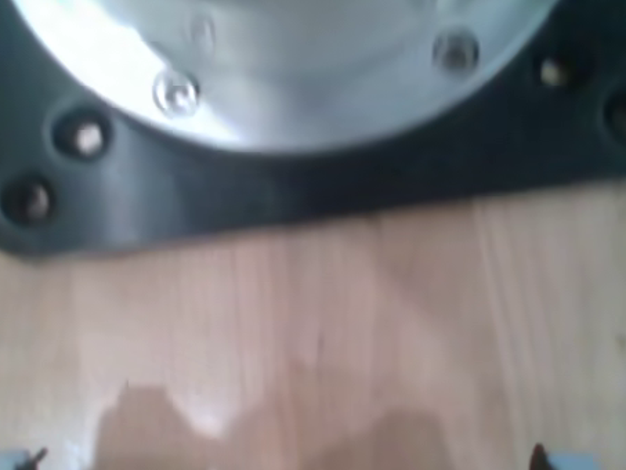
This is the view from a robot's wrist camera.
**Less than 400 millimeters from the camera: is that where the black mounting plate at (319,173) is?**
Yep.

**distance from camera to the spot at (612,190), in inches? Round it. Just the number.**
7

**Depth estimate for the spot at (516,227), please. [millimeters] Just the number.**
173

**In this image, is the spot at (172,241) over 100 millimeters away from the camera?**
Yep.

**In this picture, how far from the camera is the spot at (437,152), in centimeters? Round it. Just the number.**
17

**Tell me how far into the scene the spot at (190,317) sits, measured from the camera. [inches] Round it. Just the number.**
7

